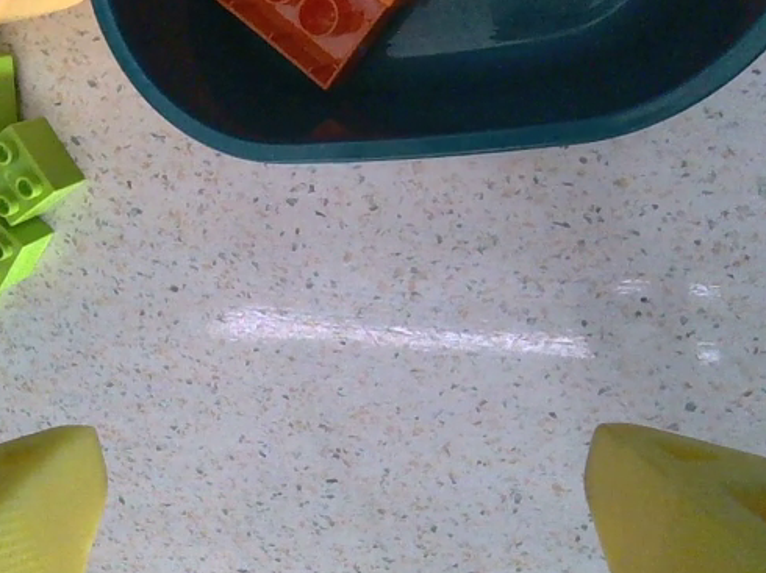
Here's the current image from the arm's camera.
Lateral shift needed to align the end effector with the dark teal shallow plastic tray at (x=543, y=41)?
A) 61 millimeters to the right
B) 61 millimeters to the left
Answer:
A
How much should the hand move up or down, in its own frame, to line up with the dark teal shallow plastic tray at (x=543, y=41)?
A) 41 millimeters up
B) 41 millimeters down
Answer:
A
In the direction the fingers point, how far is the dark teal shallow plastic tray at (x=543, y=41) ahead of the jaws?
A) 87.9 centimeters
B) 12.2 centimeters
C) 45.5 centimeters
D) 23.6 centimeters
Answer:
B
